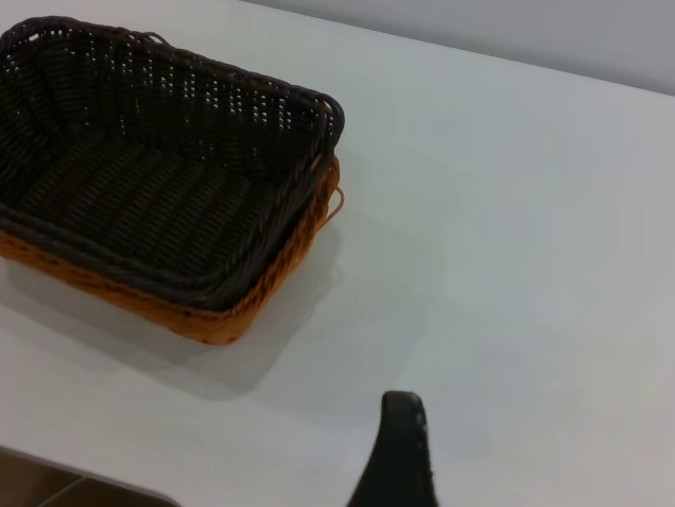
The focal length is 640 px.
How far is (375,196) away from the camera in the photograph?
0.606 metres

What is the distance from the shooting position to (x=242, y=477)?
453 mm

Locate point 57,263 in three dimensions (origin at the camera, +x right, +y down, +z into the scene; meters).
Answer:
(-0.192, 0.007, 0.445)

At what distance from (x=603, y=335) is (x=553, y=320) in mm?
41

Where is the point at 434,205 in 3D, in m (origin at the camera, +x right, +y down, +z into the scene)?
(0.091, -0.045, 0.603)

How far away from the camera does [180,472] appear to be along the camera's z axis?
453 millimetres

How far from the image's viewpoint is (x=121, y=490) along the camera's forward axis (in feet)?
1.481

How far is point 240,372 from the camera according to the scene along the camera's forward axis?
1.637ft

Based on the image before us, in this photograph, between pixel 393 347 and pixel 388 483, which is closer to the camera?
pixel 388 483

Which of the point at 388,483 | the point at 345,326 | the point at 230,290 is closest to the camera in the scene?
the point at 388,483

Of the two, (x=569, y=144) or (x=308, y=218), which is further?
(x=569, y=144)

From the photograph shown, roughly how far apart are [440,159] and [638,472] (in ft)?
1.054

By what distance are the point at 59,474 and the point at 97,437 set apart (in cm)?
3.7

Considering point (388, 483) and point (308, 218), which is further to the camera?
point (308, 218)

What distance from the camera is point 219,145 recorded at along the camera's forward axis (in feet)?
1.912

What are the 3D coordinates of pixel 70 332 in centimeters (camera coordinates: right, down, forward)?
(-21.1, 6.2, 51.2)

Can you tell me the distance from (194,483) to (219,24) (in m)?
0.506

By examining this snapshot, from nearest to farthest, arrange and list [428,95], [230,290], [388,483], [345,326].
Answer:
[388,483]
[230,290]
[345,326]
[428,95]

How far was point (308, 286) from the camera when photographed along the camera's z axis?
545 millimetres

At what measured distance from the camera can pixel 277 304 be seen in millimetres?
534

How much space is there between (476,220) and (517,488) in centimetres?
23.9

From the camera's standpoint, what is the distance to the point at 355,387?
0.496m

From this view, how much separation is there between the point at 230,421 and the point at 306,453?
0.199ft
